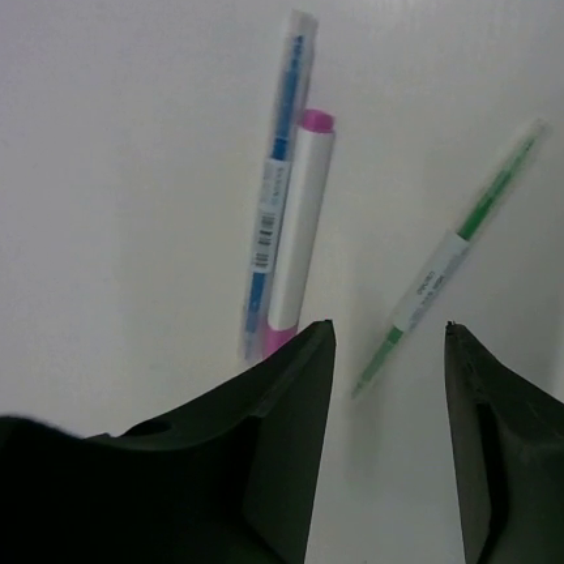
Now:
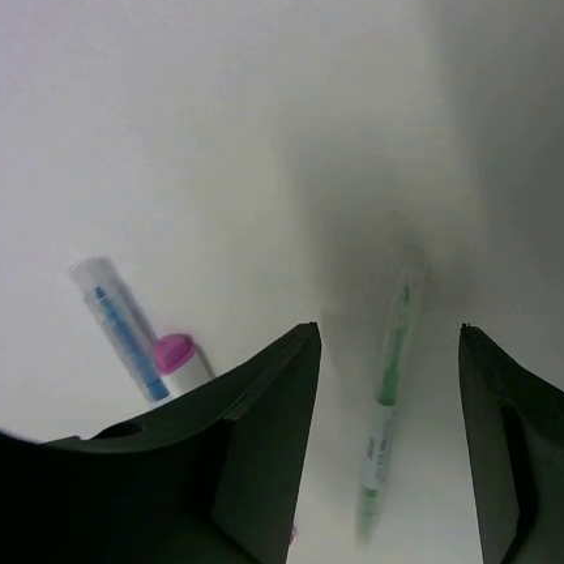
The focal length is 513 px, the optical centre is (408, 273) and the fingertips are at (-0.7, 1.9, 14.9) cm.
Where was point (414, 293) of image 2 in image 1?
[534, 144]
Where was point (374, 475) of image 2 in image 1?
[410, 315]
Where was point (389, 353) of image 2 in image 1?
[487, 191]
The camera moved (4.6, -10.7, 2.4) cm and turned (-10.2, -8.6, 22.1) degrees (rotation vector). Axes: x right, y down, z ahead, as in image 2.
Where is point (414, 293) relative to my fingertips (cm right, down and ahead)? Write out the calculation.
Same point in image 1: (534, 144)
Lens distortion: small
Without the rotation = (534, 144) rotated by (10.2, 8.6, -22.1) degrees = (545, -24)
Shift in y = -24 - 293 = -317 px
Pixels from centre = -24 - 273 = -297 px
Depth = (focal length * move down - pixels from centre * move ahead) / shift = (513 * (-10.7) - (-297) * 2.4) / (-317) = (-5489.1 - (-712.8)) / (-317) = -4776.3 / (-317) = 15.1 cm
Right of the camera = (x - centre x) * depth / focal length = (414 - 408) * 15.1 / 513 = 0.2 cm
Down from the camera = (y - centre y) * depth / focal length = (293 - 273) * 15.1 / 513 = 0.6 cm
From the fingertips = (right, down, depth) - fingertips = (0.2, 0.6, 15.1) - (-0.7, 1.9, 14.9) = (0.9, -1.3, 0.2) cm
Would closing now pinch that exact spot? maybe
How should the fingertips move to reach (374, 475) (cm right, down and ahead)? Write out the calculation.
Same point in image 1: (410, 315)
Lens distortion: small
Without the rotation = (410, 315) rotated by (10.2, 8.6, -22.1) degrees = (484, 207)
Shift in y = 207 - 475 = -268 px
Pixels from centre = 207 - 273 = -66 px
Depth = (focal length * move down - pixels from centre * move ahead) / shift = (513 * (-10.7) - (-66) * 2.4) / (-268) = (-5489.1 - (-158.4)) / (-268) = -5330.7 / (-268) = 19.9 cm
Right of the camera = (x - centre x) * depth / focal length = (374 - 408) * 19.9 / 513 = -1.3 cm
Down from the camera = (y - centre y) * depth / focal length = (475 - 273) * 19.9 / 513 = 7.8 cm
From the fingertips = (right, down, depth) - fingertips = (-1.3, 7.8, 19.9) - (-0.7, 1.9, 14.9) = (-0.6, 5.9, 5.0) cm
Would closing now pinch that exact spot? no
